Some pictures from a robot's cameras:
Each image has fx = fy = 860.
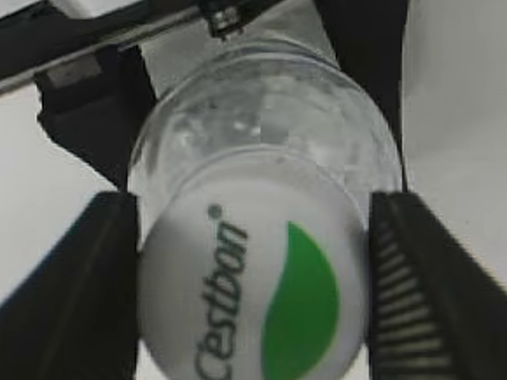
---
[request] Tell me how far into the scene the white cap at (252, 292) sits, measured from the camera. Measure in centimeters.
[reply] 12.0
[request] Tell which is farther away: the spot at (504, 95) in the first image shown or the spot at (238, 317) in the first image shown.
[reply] spot at (504, 95) in the first image shown
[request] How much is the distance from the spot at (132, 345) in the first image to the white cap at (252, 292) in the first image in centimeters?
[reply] 1.7
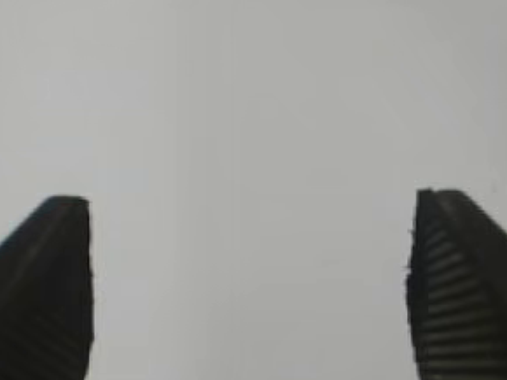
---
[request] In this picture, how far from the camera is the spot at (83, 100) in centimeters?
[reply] 41.8
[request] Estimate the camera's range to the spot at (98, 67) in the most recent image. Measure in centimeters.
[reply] 42.8
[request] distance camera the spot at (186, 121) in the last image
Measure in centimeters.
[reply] 41.5
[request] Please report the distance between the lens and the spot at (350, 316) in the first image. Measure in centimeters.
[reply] 12.0
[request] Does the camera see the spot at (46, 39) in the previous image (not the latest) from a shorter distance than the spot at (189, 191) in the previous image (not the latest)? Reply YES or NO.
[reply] NO
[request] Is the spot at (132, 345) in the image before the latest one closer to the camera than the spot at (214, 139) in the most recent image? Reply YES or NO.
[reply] YES
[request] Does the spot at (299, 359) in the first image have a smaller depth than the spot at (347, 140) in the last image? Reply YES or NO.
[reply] YES
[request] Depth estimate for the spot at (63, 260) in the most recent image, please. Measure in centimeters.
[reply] 10.4
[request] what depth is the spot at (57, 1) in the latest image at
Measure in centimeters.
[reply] 44.7
